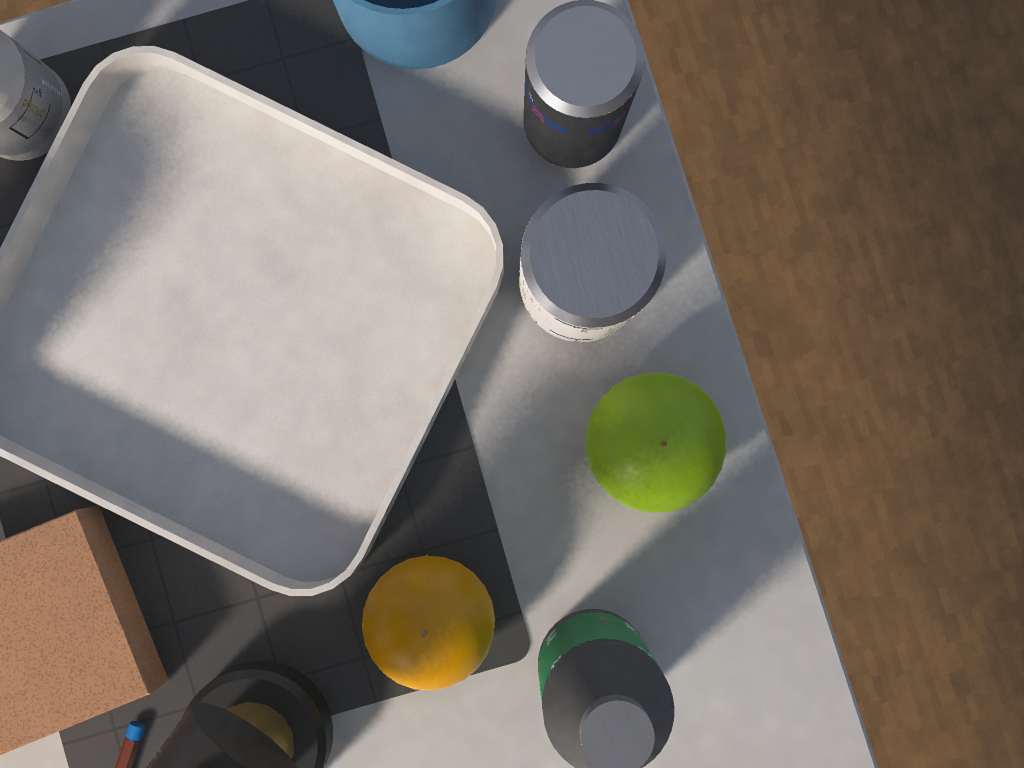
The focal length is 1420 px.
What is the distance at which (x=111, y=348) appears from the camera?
2.480ft

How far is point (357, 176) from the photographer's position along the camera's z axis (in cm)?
75.8

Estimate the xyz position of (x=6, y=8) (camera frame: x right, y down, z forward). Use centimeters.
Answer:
(-58.9, -43.8, 165.5)

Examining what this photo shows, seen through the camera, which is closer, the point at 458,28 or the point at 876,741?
the point at 458,28

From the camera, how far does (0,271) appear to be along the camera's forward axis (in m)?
0.728

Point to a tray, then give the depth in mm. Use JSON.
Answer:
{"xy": [233, 319], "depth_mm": 756}

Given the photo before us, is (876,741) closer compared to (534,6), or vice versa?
(534,6)

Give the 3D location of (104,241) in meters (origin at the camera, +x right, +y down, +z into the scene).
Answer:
(-0.217, -0.076, 0.757)

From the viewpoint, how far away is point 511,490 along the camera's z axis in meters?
0.758

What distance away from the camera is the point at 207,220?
75.8cm

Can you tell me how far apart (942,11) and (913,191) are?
0.701 ft

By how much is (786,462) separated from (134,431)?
102.8cm

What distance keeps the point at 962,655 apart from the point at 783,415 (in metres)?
0.344

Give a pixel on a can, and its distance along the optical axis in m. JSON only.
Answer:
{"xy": [590, 261], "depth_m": 0.639}

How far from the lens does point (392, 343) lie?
756 mm

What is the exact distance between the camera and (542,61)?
2.065 feet

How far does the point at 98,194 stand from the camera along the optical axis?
29.85 inches

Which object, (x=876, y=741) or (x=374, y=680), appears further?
(x=876, y=741)

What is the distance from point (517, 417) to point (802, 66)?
103.1 cm
